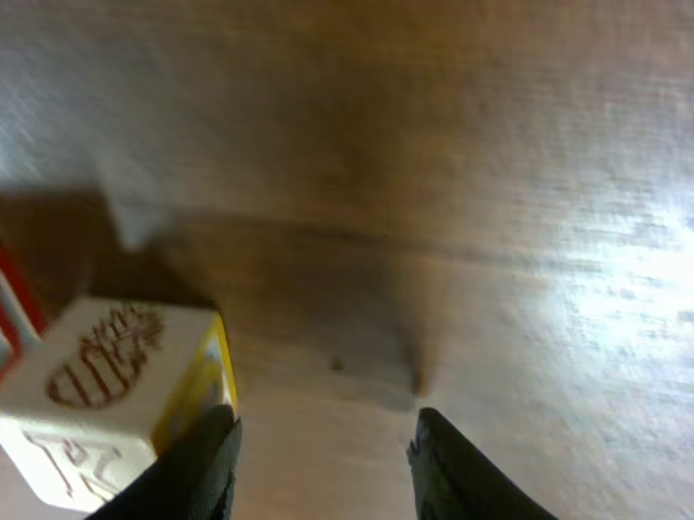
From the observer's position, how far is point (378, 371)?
0.100 metres

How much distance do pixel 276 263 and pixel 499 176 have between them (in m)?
0.042

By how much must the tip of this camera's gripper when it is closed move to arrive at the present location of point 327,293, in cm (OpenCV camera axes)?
(0.1, -2.8, -0.5)

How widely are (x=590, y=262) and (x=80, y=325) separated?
0.092m

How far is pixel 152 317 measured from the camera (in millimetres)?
91

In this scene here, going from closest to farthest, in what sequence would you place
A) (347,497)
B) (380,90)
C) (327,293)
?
(380,90)
(327,293)
(347,497)

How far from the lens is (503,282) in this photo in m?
0.084

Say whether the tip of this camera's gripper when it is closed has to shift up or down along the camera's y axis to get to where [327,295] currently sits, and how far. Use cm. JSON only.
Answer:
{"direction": "up", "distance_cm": 2.8}

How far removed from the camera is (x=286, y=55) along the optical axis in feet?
0.219

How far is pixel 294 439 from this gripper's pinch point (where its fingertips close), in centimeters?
2.6

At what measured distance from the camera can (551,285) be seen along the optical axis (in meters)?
0.083

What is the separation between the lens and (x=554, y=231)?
0.253ft

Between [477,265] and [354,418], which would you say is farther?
[354,418]

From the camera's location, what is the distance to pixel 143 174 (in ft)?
0.264

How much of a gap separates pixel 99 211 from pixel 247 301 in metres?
0.033

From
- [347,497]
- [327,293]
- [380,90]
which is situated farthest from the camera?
[347,497]

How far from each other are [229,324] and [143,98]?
1.86 inches

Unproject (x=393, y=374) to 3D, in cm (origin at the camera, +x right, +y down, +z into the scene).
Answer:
(1.0, 2.4, 10.0)

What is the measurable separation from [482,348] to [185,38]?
75mm

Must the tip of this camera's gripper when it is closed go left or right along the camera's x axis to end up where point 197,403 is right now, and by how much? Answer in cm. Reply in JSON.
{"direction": "left", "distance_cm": 2.2}

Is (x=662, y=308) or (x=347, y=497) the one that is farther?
(x=347, y=497)

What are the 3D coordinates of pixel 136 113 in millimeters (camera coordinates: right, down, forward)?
(-34, -24, 75)

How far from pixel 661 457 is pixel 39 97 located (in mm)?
140

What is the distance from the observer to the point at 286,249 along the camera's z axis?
86 mm

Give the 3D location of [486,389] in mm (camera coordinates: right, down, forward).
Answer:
(29, 27, 99)

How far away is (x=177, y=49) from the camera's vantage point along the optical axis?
6.8cm
